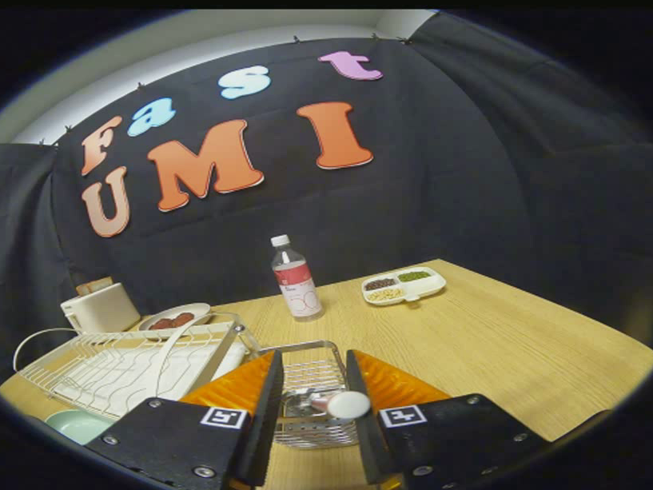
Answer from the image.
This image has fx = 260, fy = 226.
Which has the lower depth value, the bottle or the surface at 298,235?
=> the bottle
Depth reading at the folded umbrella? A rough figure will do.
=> can't see any folded umbrella
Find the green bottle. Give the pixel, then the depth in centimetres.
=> not in view
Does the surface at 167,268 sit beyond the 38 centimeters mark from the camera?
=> yes
